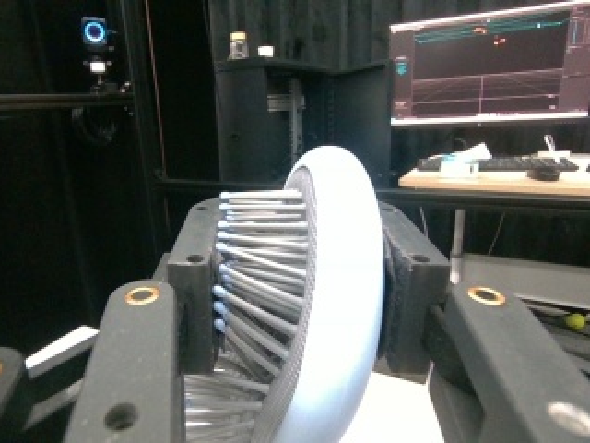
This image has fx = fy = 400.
(1) how far away is the surface at (35, 76) from the camera in this shot
Give it in m. Use a full sentence.
Solution: Along the camera's viewing axis, the surface at (35, 76) is 1.07m out.
(2) Work out how far the surface at (39, 277) is from the surface at (513, 205). Give it in m. Use a full sentence.
Solution: Measured in 3D, the distance from the surface at (39, 277) to the surface at (513, 205) is 1.32m.
(3) Is the surface at (522, 21) out past 0.6m from the camera?
Solution: yes
(4) camera to the surface at (513, 205) distance pls
Give it in m. Tell me briefly.
Solution: The depth of the surface at (513, 205) is 0.97m.
(5) Estimate the distance between the camera and the surface at (163, 229). Give it in m. Use a full sentence.
Solution: The distance between the lens and the surface at (163, 229) is 1.48m.
(6) Farther one, the surface at (264, 109) or the surface at (39, 277)? Use a full sentence.
Solution: Of the pair the surface at (264, 109) and the surface at (39, 277), the one farther out is the surface at (264, 109).
(7) How far away from the viewer does the surface at (452, 93) sit (m)? Tell me briefly.
Solution: The surface at (452, 93) appears at a camera distance of 1.44m.
